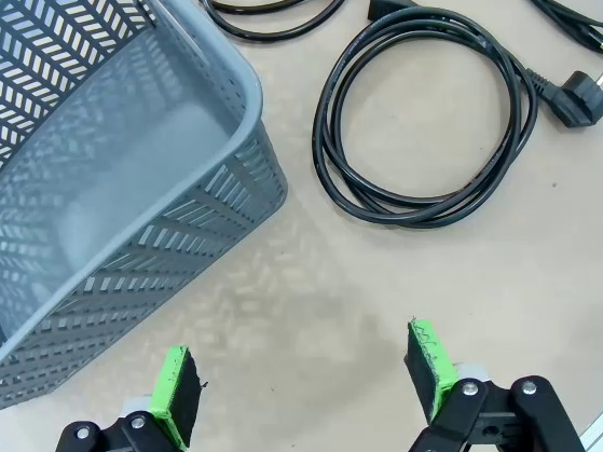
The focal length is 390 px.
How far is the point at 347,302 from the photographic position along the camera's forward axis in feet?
0.79

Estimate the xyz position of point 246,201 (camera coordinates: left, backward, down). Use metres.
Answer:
(0.027, -0.192, -0.012)

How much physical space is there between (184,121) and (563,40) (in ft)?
1.02

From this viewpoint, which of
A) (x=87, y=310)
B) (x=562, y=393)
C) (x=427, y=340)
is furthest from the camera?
(x=562, y=393)

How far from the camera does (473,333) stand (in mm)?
228

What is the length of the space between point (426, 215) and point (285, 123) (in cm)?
11.4

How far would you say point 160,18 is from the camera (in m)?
0.26

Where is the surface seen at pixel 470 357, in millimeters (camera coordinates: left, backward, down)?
(-109, -227, 85)

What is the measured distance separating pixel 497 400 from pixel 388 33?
24.4 cm

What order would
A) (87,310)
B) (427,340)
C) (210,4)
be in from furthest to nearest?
(210,4)
(87,310)
(427,340)

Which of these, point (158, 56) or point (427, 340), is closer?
point (427, 340)

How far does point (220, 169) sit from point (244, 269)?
4.89 inches

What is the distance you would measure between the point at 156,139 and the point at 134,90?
0.05 m

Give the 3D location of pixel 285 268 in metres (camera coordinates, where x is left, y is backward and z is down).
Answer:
(0.010, -0.250, 0.027)

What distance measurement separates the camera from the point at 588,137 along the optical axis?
0.23 meters

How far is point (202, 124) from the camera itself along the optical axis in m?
0.27

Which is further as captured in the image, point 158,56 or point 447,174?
point 158,56

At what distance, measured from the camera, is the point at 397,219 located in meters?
0.23

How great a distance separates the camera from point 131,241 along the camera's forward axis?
13.9 centimetres

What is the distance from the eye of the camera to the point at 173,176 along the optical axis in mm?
267

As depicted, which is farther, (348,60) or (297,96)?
(297,96)

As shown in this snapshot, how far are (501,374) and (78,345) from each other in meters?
0.27

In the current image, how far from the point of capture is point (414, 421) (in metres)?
0.23
